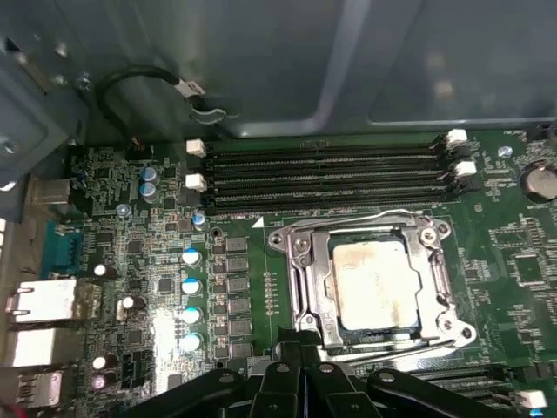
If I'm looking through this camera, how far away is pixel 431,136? It's about 213 mm away.
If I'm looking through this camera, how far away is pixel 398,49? It's about 151 mm away.
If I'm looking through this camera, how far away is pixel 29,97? It's about 123 mm away.
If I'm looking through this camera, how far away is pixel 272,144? It's about 207 mm away.
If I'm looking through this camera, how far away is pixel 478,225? It's about 198 mm away.
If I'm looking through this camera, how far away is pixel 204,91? It's about 171 mm away.
